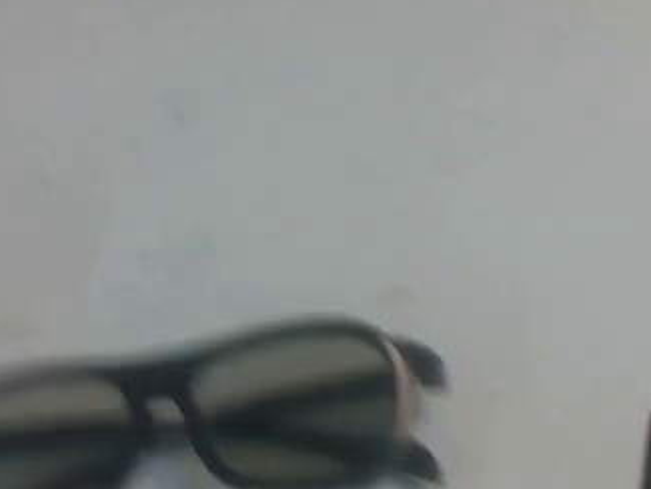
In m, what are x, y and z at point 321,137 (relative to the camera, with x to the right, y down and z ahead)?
(-0.002, -0.042, 0.471)

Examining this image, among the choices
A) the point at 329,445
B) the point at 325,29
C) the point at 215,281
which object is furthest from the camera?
the point at 325,29

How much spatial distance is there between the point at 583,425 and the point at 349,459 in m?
0.06

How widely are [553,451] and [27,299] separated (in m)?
0.20

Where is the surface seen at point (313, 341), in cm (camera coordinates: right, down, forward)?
(-0.3, 2.8, 34.7)

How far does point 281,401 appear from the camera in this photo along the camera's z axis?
341 mm

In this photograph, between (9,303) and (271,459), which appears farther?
(9,303)

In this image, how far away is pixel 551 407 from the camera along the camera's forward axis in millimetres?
339

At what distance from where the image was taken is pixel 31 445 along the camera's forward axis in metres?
0.36

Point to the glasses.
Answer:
[291, 385]

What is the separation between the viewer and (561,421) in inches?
13.16

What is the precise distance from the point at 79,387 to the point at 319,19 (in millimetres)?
250

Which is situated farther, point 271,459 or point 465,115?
point 465,115

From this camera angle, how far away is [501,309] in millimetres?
374

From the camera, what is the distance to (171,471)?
1.151 ft

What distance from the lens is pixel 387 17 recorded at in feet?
1.76

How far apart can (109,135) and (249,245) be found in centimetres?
11.3

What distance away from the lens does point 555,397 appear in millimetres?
341
